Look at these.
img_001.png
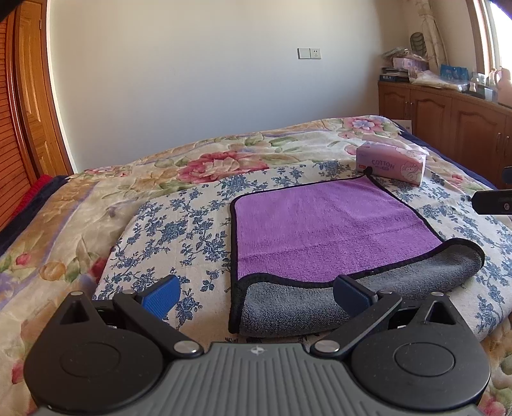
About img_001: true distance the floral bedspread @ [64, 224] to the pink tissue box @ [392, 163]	801 mm
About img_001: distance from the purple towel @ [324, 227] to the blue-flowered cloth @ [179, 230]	234 mm
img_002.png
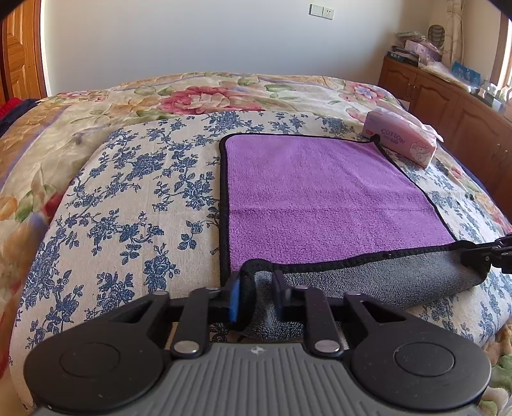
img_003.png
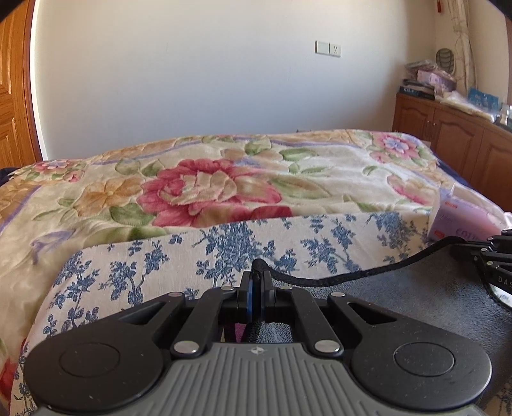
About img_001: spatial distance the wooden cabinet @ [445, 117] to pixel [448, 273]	1403 mm
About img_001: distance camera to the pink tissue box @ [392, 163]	442 mm
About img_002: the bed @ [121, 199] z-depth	241 mm
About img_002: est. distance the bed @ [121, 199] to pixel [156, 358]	237 mm
